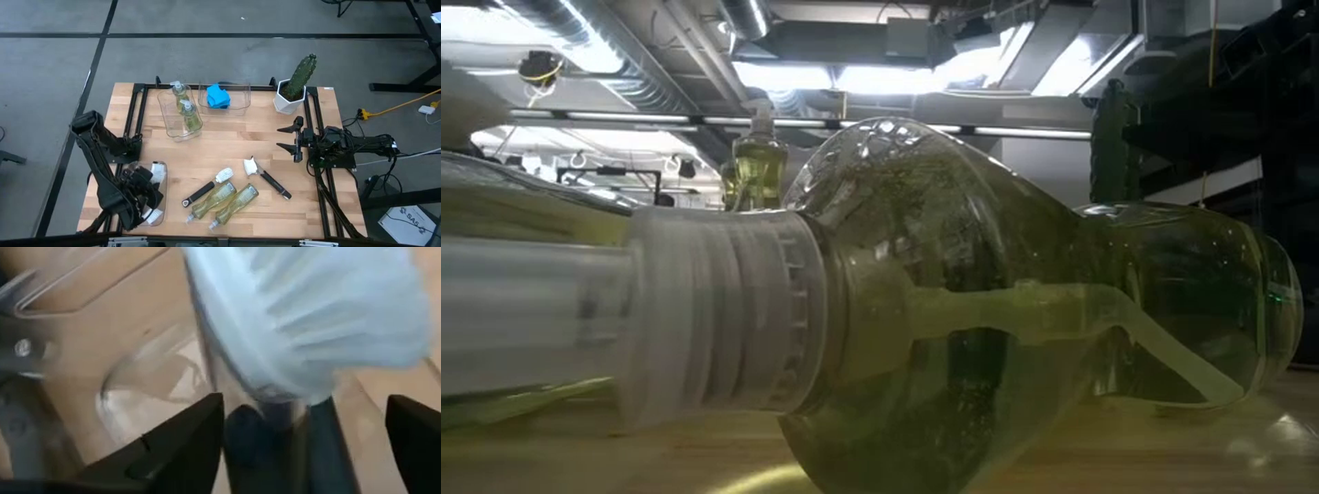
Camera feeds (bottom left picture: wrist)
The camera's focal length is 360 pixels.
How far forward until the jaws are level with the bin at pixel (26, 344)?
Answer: 11.8cm
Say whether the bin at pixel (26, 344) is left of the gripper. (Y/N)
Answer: Y
